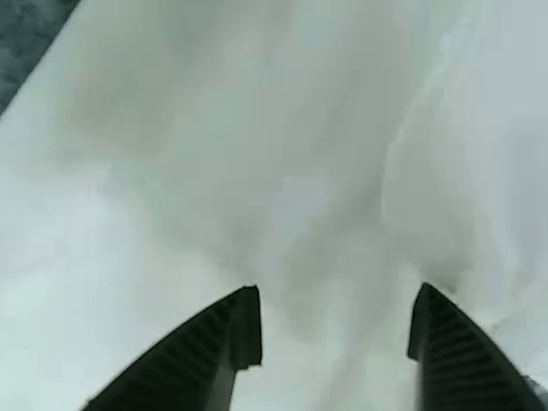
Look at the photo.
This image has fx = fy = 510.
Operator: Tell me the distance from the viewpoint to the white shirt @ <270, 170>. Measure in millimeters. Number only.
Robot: 131
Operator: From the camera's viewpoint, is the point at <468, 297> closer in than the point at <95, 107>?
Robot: nope
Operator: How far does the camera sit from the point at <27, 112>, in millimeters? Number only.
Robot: 125
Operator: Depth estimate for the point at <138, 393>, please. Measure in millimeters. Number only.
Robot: 93
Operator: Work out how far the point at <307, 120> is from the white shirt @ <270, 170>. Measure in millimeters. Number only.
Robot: 16
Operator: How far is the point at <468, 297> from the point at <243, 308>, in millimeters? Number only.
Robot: 67
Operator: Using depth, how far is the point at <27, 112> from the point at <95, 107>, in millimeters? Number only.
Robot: 16
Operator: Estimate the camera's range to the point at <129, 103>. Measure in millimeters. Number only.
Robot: 124
